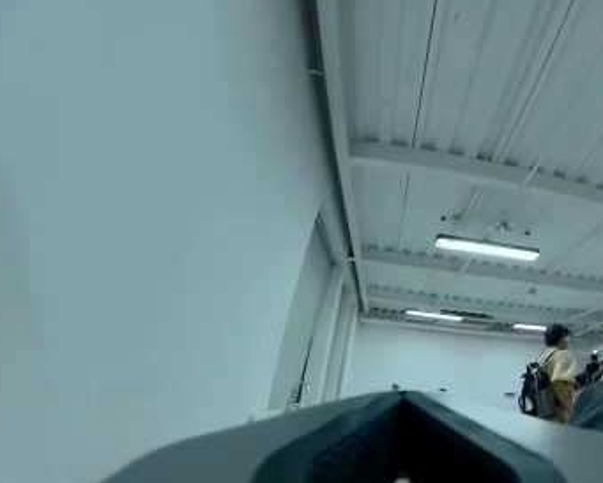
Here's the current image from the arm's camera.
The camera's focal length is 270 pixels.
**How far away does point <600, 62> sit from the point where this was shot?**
73.6 cm

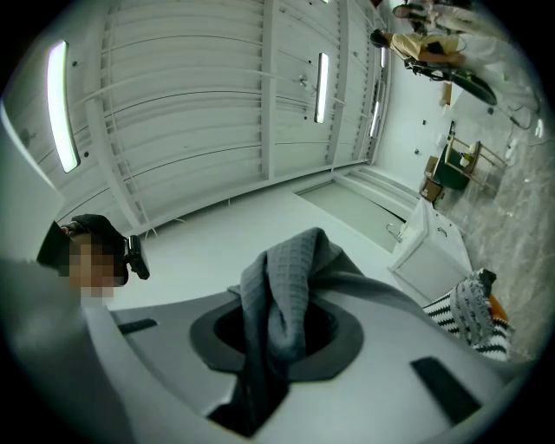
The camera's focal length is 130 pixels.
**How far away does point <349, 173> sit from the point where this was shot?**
293.8 cm

